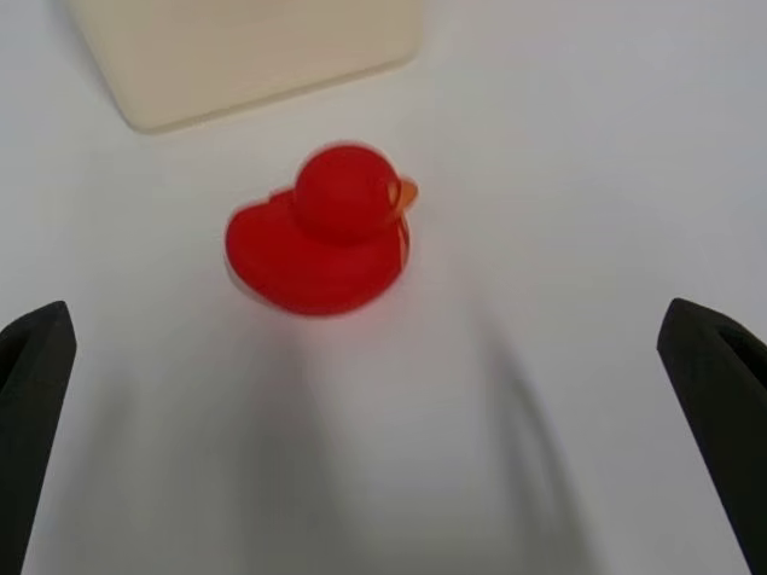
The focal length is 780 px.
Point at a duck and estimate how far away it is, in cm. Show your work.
Pixel: (326, 232)
Endpoints: (254, 294), (408, 179)
Size in the image = sqrt((408 - 254)^2 + (294 - 179)^2) = 192 px
Real size ≈ 5.3 cm
Depth = focal length * real size / size in the image = 780 * 5.3 / 192 = 21.5 cm
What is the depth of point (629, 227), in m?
0.23
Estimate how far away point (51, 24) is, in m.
0.33
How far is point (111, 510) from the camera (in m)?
0.21
